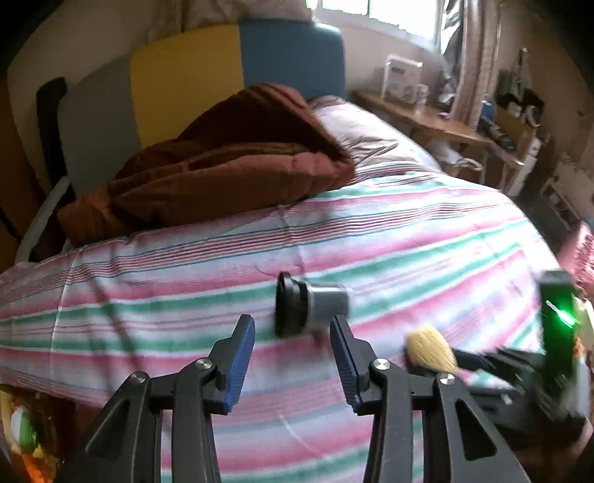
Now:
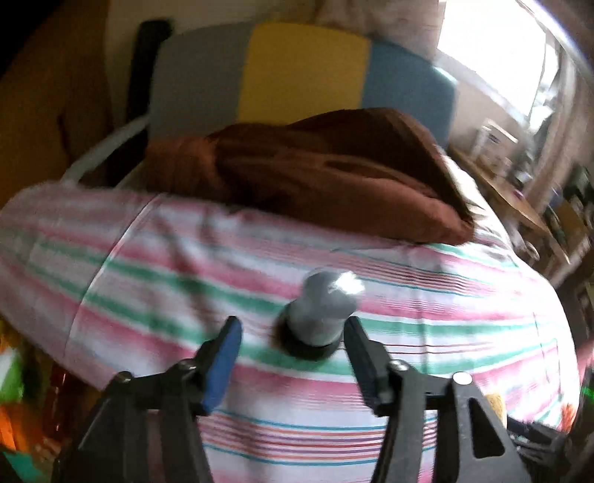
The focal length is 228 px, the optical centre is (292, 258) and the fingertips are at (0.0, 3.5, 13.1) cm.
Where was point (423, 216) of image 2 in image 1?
[279, 175]
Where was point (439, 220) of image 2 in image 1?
[299, 173]
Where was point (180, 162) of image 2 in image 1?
[84, 217]
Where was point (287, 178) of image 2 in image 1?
[156, 195]
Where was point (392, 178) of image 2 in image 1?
[250, 152]
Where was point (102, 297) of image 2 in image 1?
[61, 342]
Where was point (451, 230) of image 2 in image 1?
[319, 176]
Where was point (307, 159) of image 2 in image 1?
[176, 169]
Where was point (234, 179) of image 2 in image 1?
[124, 213]
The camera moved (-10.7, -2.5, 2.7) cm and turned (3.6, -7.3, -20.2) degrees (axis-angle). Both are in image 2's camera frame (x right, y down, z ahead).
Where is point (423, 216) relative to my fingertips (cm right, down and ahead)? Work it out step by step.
Same point in image 1: (279, 175)
Lens distortion: too large to triangulate
Depth by eye ~ 24.9 cm
Right of the camera ~ 16.4 cm
Down from the camera ~ -5.2 cm
From the fingertips = (right, down, depth) - fingertips = (16.4, -5.2, 24.9) - (0.0, 3.5, 13.1) = (16.4, -8.7, 11.8) cm
Would the fingertips close on that exact spot? no
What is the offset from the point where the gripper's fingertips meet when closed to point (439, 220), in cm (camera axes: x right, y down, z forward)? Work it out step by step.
Same point in image 1: (299, 173)
Lens distortion: too large to triangulate
Depth by eye ~ 24.5 cm
Right of the camera ~ 18.8 cm
Down from the camera ~ -4.8 cm
From the fingertips = (right, down, depth) - fingertips = (18.8, -4.8, 24.5) - (0.0, 3.5, 13.1) = (18.8, -8.3, 11.4) cm
Would the fingertips close on that exact spot? no
